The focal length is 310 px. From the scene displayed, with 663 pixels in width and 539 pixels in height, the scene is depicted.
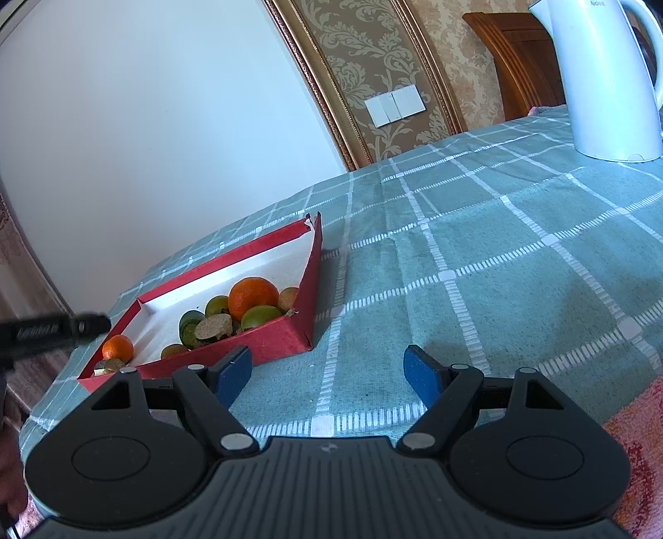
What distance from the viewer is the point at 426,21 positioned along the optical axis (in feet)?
2.379

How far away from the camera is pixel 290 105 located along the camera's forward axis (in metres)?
0.834

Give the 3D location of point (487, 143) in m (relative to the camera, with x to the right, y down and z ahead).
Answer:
(0.278, -0.233, 0.454)

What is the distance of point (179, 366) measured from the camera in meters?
0.215

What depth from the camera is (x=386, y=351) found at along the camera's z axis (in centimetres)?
18.3

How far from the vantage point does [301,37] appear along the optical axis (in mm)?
669

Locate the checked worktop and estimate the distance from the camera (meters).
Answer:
[475,249], 0.229 meters

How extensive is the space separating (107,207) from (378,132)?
0.926 m

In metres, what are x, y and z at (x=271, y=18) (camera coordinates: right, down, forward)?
(-0.162, -0.729, 0.638)

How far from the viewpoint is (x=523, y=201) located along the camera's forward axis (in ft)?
0.832

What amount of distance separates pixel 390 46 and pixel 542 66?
58.9 cm

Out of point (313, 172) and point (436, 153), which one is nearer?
point (436, 153)

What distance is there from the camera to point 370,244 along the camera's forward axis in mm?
316

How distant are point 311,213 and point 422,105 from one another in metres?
0.600

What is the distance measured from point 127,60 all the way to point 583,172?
46.59 inches

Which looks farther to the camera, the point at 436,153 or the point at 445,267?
the point at 436,153

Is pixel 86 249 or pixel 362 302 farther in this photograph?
pixel 86 249

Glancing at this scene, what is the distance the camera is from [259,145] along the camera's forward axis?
34.21 inches
